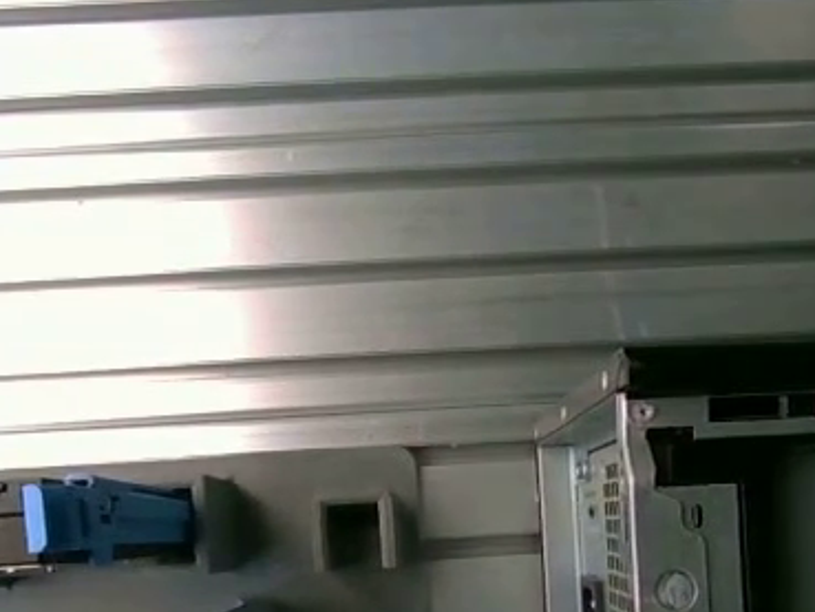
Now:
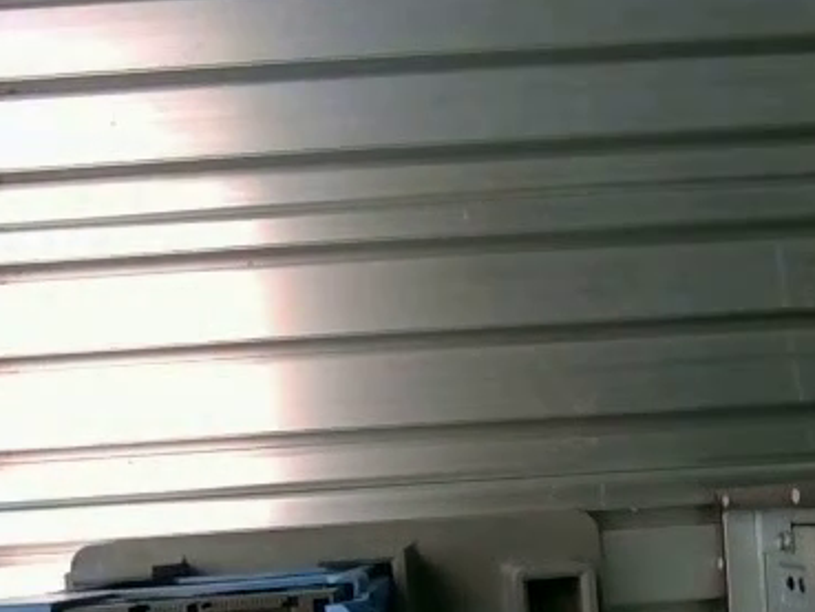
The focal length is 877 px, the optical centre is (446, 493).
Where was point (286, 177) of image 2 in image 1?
[114, 118]
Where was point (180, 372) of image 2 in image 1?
[6, 308]
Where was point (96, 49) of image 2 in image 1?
out of view
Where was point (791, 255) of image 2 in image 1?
[612, 196]
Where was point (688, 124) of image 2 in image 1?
[511, 68]
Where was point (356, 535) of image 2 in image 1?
[177, 469]
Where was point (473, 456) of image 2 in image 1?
[295, 392]
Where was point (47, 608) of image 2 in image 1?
out of view
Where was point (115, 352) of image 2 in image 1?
out of view
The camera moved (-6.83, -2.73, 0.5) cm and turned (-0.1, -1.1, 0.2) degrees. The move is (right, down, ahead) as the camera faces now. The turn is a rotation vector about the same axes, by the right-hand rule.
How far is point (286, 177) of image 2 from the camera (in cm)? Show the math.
Match in image 1: (114, 118)
Lens distortion: small
Corrected for the turn = (114, 118) rotated by (0.1, 1.1, -0.2) degrees = (132, 120)
Shift in x = 132 - 286 = -154 px
Pixels from centre = 132 - 446 = -314 px
Depth = (focal length * move right - pixels from centre * move ahead) / shift = (877 * (-6.83) - (-314) * 0.5) / (-154) = (-5989.91 - (-157)) / (-154) = -5832.91 / (-154) = 37.9 cm
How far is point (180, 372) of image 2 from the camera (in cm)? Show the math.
Match in image 1: (6, 308)
Lens distortion: small
Corrected for the turn = (6, 308) rotated by (0.1, 1.1, -0.2) degrees = (26, 310)
Shift in x = 26 - 180 = -154 px
Pixels from centre = 26 - 446 = -420 px
Depth = (focal length * move right - pixels from centre * move ahead) / shift = (877 * (-6.83) - (-420) * 0.5) / (-154) = (-5989.91 - (-210)) / (-154) = -5779.91 / (-154) = 37.5 cm
